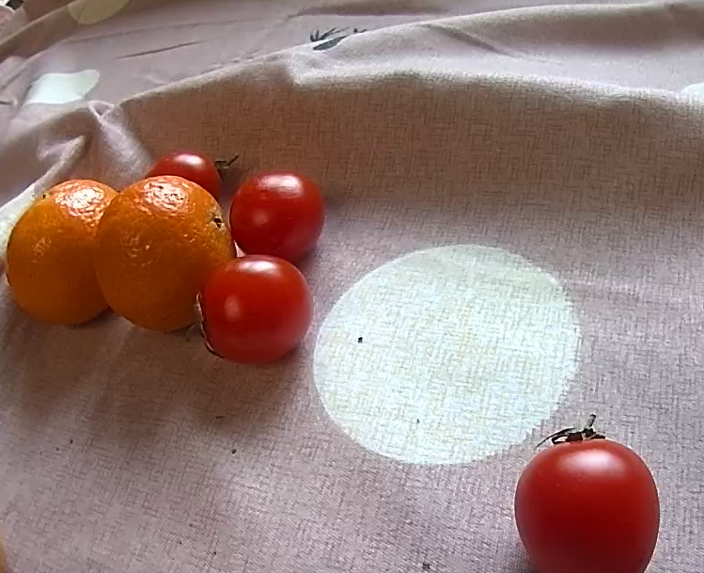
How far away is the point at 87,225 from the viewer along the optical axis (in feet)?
0.53

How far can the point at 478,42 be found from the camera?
229 mm

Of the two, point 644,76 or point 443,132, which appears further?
point 644,76

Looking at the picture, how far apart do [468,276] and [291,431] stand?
0.06m

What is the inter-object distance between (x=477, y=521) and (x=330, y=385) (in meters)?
0.05

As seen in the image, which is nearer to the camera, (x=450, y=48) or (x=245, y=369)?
(x=245, y=369)

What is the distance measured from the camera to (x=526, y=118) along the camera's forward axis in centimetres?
16.8

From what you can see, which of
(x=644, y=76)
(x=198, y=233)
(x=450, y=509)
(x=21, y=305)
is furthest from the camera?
(x=644, y=76)

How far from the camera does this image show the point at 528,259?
0.516ft

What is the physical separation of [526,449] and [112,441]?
4.26 inches

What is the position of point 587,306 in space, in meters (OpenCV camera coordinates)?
(0.061, 0.004, 0.142)

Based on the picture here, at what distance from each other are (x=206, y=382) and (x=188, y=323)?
17 millimetres

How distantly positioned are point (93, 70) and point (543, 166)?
12.55 inches

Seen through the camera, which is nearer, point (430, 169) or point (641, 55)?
point (430, 169)

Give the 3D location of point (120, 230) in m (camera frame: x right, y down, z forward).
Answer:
(-0.063, -0.018, 0.149)

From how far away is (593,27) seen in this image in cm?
23.9

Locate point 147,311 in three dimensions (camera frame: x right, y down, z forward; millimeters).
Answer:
(-55, 4, 149)

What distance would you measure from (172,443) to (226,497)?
0.076 feet

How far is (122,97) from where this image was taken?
0.30 meters

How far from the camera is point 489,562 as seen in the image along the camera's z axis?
0.338 feet

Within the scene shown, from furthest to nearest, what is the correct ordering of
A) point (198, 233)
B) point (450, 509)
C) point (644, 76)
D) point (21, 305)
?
1. point (644, 76)
2. point (21, 305)
3. point (198, 233)
4. point (450, 509)

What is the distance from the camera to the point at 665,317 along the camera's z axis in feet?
0.43

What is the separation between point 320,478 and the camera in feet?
0.41
